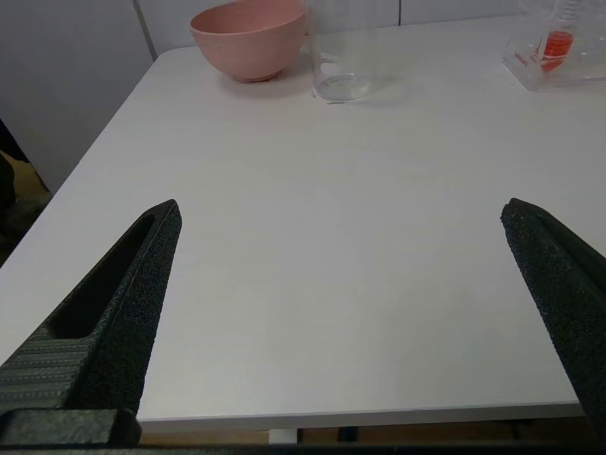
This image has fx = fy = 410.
how far away is the spot at (482, 311) from the camera in this shot -> Around 25.2 centimeters.
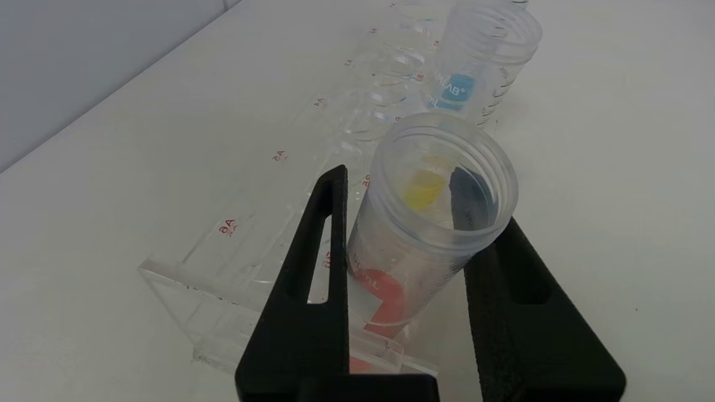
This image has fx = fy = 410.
how far away is the spot at (575, 378) from the camera in this shot -> Around 6.3 centimeters.
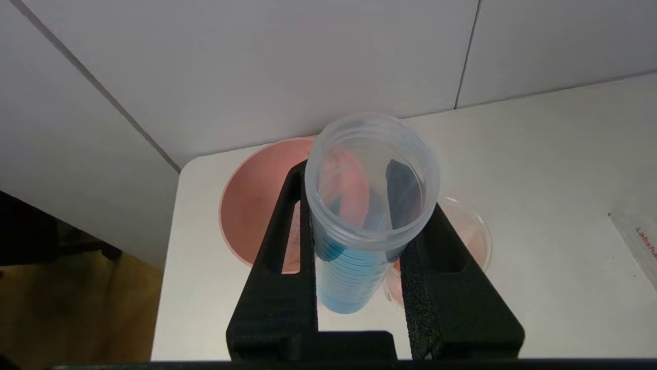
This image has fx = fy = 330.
how far away is the spot at (320, 71) from the camera in this shot -> Around 36.8 centimeters.
